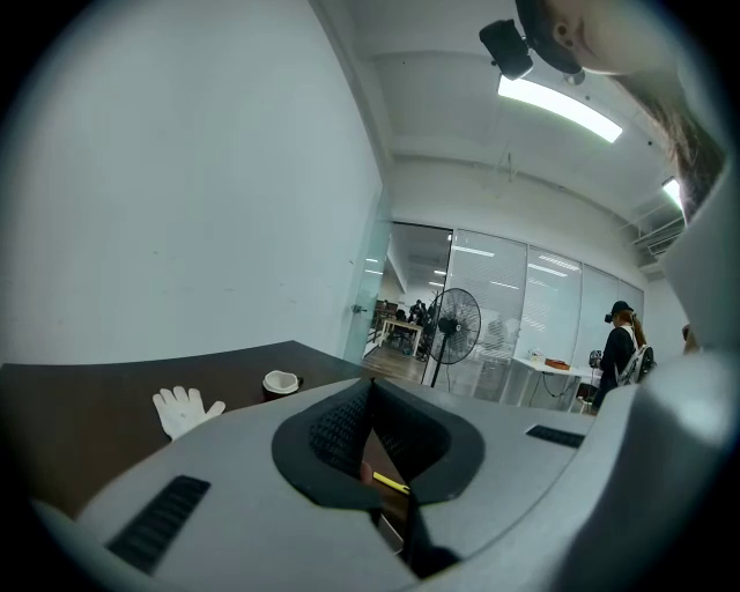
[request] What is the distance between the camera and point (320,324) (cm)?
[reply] 136.5
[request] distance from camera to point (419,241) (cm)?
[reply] 303.3
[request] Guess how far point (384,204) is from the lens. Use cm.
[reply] 213.3
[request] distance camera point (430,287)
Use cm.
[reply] 315.5
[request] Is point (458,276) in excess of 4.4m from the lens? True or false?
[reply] False
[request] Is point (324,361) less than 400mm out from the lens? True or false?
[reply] False
